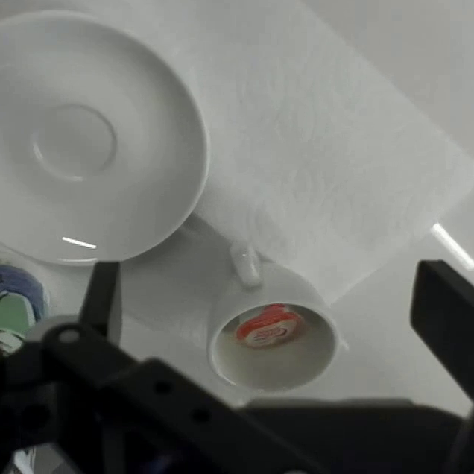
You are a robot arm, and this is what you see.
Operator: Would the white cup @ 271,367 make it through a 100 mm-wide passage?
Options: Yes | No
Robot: Yes
